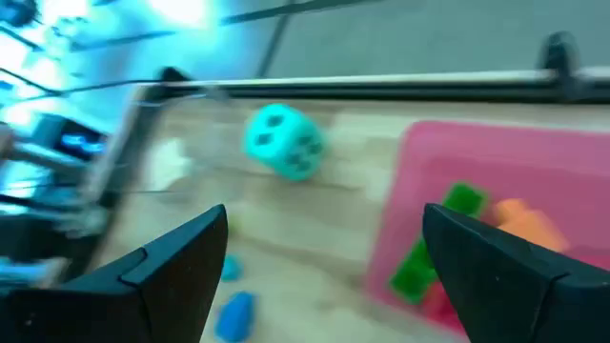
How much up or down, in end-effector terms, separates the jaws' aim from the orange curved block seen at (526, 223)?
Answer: 3.3 inches down
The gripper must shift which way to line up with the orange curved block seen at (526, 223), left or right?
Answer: right
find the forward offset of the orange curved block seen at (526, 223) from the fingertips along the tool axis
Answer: 5.6 inches
